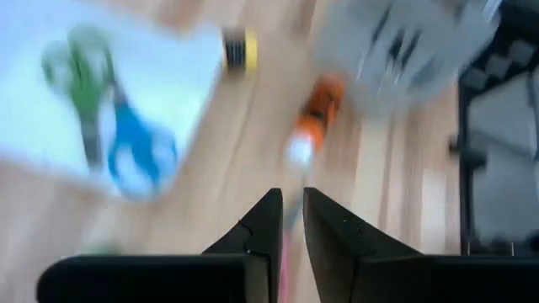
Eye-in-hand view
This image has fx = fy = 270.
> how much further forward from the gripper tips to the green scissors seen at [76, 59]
16.9 cm
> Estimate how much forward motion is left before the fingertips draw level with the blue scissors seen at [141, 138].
13.2 cm
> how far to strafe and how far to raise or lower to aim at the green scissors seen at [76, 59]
19.2 cm to the left, then 5.3 cm up
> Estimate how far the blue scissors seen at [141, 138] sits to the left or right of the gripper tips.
12.5 cm to the left
